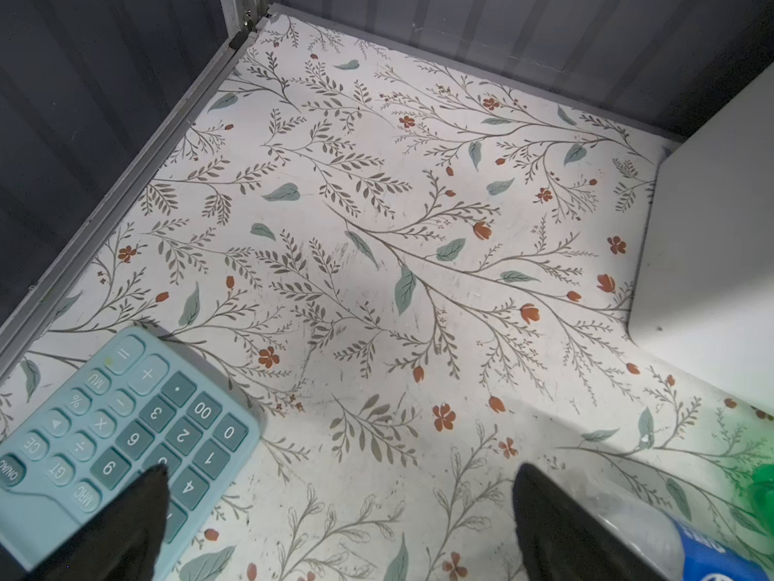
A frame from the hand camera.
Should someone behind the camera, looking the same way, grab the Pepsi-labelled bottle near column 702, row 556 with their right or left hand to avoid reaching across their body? right
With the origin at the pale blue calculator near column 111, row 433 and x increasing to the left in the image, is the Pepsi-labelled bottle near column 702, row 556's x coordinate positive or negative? negative
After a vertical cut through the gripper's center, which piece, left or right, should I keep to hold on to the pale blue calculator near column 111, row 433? left
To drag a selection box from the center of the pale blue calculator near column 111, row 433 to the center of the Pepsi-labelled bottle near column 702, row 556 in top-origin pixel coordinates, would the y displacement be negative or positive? positive
